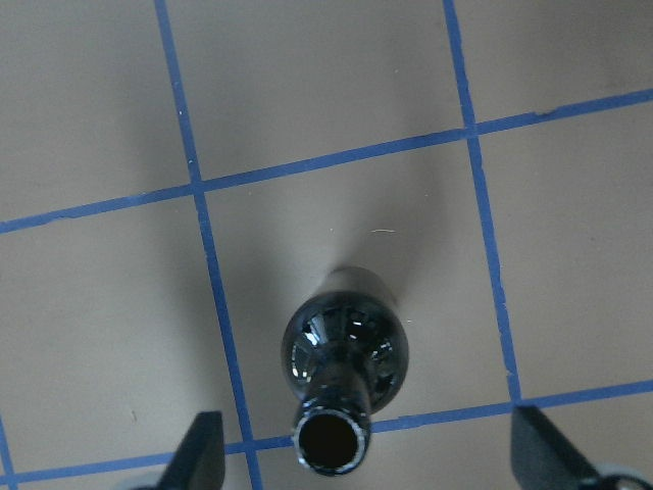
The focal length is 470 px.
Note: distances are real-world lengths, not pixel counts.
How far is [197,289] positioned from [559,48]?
0.370 meters

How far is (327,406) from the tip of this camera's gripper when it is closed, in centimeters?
2.5

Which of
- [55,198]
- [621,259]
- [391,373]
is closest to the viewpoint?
[391,373]

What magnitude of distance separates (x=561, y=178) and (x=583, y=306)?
11.0cm

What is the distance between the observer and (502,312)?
0.404 metres

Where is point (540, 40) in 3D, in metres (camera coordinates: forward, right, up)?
(0.386, 0.171, 0.166)

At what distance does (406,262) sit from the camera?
0.408 metres

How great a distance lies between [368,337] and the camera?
9.74 inches

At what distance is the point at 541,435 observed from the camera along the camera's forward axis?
12.6cm

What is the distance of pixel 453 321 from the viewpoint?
40.8cm

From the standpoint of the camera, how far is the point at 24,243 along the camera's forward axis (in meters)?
0.436

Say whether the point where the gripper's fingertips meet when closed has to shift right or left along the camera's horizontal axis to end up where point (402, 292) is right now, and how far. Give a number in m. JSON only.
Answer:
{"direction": "right", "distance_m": 0.050}

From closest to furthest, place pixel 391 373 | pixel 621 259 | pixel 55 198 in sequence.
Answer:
pixel 391 373
pixel 621 259
pixel 55 198

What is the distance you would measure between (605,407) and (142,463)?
16.51 inches

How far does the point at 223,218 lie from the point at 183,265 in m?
0.057

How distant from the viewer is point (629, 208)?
1.279 feet

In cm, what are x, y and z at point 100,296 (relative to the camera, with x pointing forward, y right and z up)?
(43.3, -21.3, -5.0)

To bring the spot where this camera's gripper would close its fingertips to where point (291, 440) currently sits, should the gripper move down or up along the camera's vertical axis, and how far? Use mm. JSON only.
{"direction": "down", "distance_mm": 120}

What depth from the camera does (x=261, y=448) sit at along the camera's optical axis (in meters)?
0.430

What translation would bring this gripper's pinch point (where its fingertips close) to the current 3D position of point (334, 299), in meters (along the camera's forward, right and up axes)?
(0.104, -0.010, 0.028)

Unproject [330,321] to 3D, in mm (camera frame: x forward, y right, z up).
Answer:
(252, -1, -42)

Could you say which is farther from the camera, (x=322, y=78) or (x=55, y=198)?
(x=55, y=198)

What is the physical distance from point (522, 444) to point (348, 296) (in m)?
0.140

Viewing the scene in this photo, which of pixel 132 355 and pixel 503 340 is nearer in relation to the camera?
pixel 503 340

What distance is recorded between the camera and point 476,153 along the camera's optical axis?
1.301ft

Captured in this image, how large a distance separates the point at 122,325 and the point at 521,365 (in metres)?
0.358

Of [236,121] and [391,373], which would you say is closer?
[391,373]
